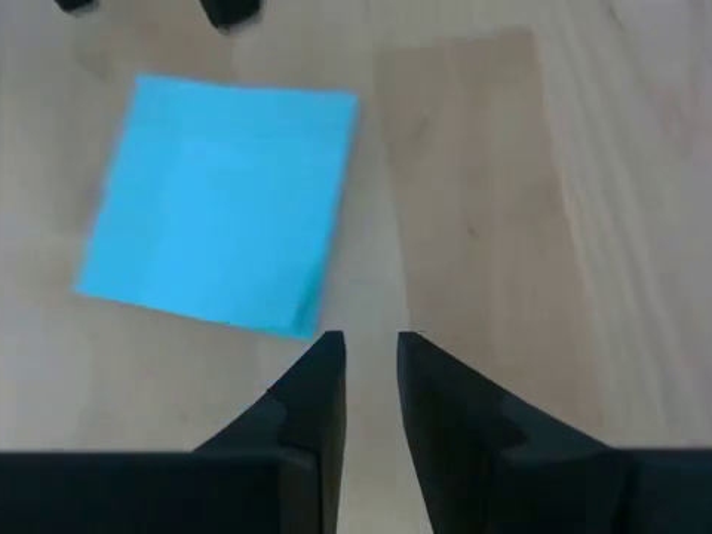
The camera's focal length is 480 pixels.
[INFO] sideways and up-down fingertip shift to the notepad @ (218,206): Left: 4.3 centimetres and up: 2.4 centimetres.
[INFO] the notepad @ (218,206) ahead of fingertips along the gripper's axis: 4.7 centimetres.
